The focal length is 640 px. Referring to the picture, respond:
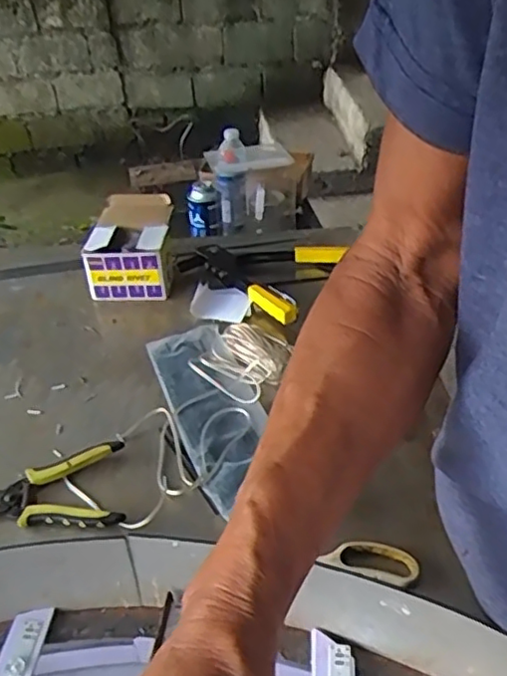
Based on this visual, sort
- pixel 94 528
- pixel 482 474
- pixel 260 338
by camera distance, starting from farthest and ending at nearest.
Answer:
pixel 260 338, pixel 94 528, pixel 482 474

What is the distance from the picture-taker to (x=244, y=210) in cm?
141.1

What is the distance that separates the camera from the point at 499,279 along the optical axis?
31.2 cm

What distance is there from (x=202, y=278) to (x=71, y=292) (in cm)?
20.2

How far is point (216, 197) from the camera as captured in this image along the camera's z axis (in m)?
1.306

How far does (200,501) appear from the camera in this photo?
62.6 cm

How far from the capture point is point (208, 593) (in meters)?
0.260

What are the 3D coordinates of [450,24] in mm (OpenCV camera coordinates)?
(83, -132, 278)

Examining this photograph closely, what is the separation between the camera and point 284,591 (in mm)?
270

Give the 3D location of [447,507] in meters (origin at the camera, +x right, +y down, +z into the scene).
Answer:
(0.122, 0.107, 0.397)

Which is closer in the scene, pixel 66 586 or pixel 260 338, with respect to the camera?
pixel 66 586

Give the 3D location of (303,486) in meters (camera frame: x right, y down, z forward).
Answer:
(0.023, 0.070, 0.297)

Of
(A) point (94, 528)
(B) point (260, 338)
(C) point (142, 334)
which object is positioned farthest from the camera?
(C) point (142, 334)

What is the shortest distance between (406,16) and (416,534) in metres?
0.433

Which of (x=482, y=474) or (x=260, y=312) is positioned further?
(x=260, y=312)

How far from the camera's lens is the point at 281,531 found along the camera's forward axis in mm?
280

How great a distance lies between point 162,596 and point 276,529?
0.650 feet

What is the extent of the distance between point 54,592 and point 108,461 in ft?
0.818

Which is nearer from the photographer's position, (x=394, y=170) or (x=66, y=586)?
(x=394, y=170)

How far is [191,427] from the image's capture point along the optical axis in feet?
2.327

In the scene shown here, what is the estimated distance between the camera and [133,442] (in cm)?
70.0

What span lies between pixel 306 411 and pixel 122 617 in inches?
9.18

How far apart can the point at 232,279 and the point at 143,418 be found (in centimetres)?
31.5
